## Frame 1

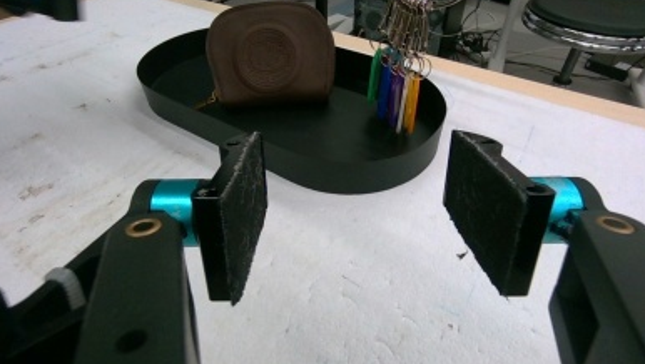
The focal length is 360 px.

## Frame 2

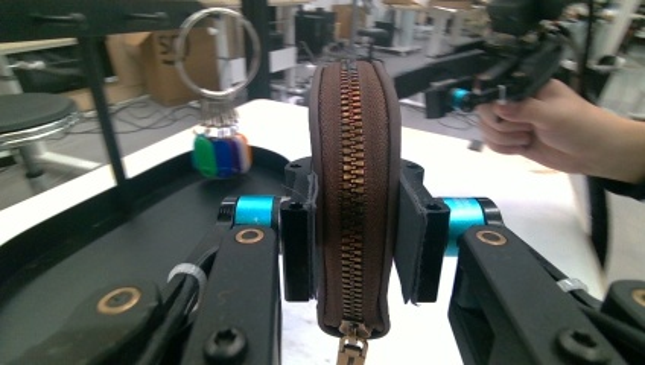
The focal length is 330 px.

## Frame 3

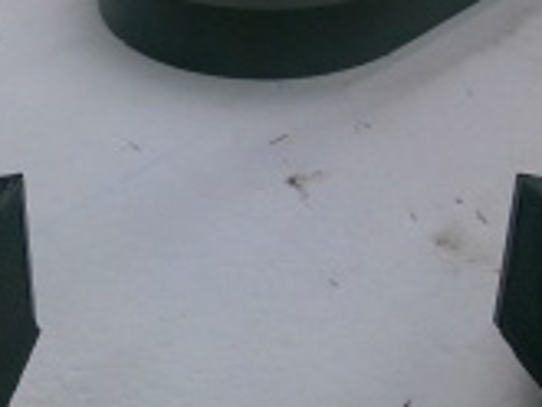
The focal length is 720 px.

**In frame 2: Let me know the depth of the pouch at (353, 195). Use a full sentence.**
Relative to the camera, the pouch at (353, 195) sits at a depth of 91 mm.

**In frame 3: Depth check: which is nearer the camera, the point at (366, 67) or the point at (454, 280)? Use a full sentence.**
The point at (366, 67) and the point at (454, 280) differ in depth, and the closer of them is the point at (454, 280).

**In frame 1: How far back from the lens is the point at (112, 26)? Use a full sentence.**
The z-distance from the camera to the point at (112, 26) is 493 mm.

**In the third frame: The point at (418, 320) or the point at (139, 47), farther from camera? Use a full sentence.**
When the point at (418, 320) and the point at (139, 47) are compared by camera distance, the farther is the point at (139, 47).

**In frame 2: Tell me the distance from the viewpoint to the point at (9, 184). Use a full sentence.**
From the look of it, the point at (9, 184) is 1508 mm from the camera.

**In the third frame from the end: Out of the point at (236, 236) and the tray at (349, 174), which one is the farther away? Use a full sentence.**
Looking at the point at (236, 236) and the tray at (349, 174), the one further back is the tray at (349, 174).

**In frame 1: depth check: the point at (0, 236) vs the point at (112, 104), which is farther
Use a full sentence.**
Of the point at (0, 236) and the point at (112, 104), the one farther from the camera is the point at (112, 104).

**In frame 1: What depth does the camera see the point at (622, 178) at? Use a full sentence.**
The point at (622, 178) has a depth from the camera of 262 mm.

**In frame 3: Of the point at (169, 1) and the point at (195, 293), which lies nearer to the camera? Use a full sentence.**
Weighing the point at (169, 1) against the point at (195, 293) for camera distance, the nearer is the point at (195, 293).

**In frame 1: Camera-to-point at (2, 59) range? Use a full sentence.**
Seen from the camera, the point at (2, 59) lies at a depth of 422 mm.

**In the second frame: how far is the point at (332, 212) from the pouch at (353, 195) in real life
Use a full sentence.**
The Euclidean distance from the pouch at (353, 195) to the point at (332, 212) measures 8 mm.

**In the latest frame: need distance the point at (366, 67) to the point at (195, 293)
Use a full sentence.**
The point at (366, 67) and the point at (195, 293) sit about 131 mm from each other.

